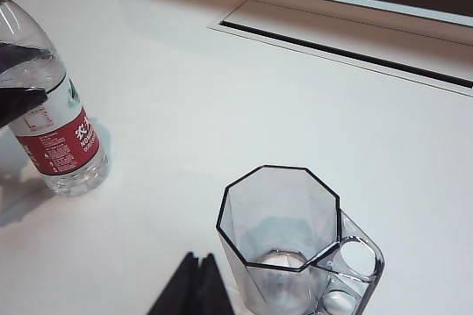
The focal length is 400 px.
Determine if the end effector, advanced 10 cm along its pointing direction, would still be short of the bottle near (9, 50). Yes.
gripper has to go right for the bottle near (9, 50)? No.
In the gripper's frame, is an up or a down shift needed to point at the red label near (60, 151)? Down.
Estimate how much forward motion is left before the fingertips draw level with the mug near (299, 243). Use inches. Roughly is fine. 7 in.
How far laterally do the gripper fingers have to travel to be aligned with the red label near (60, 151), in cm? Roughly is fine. 16 cm left.
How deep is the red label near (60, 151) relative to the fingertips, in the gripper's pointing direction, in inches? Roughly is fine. 9 in.
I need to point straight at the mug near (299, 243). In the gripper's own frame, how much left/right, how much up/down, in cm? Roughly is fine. 6 cm right; 18 cm down.
